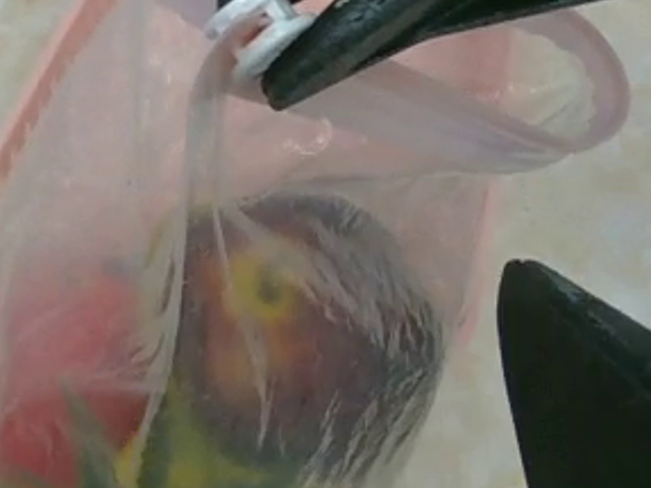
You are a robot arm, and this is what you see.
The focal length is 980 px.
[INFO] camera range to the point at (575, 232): 0.519 m.
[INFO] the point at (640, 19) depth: 0.613 m.
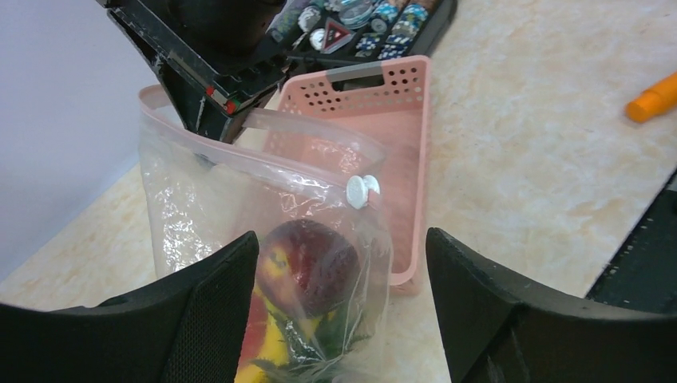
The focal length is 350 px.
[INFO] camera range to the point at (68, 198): 0.652 m.
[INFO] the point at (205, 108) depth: 0.234 m.
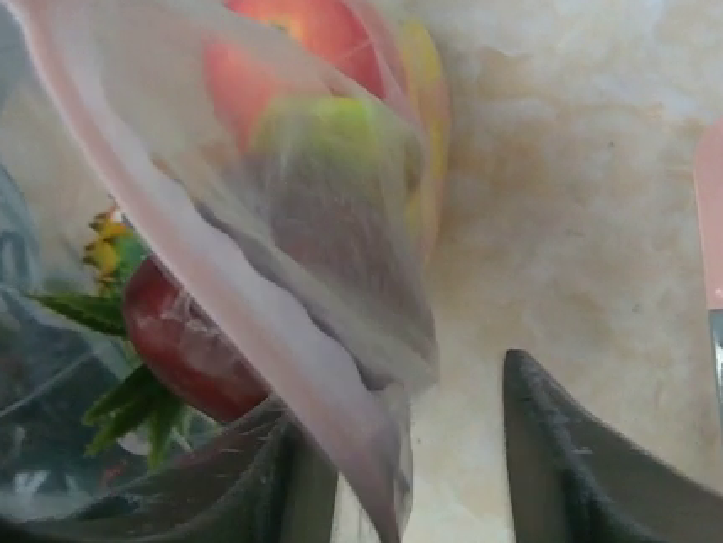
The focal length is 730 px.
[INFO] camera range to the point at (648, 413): 0.298 m.
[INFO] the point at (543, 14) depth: 0.355 m.
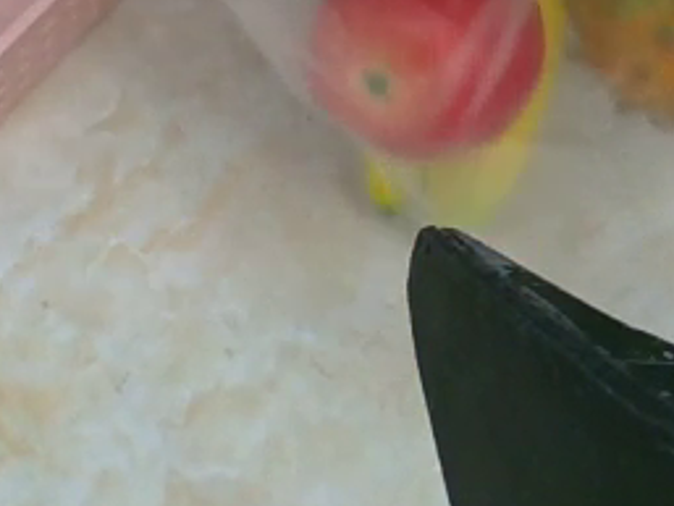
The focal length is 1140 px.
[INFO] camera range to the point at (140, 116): 0.492 m.
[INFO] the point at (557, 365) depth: 0.113 m.
